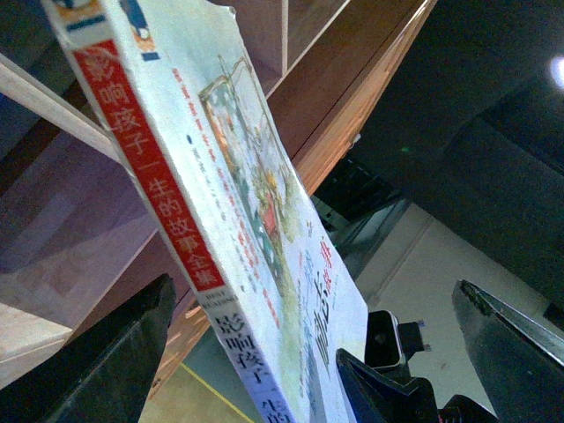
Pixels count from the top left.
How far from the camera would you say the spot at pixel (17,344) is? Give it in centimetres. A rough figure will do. 53 centimetres.
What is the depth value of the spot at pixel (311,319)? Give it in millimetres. 172 millimetres.
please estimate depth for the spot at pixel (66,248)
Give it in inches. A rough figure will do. 27 inches.
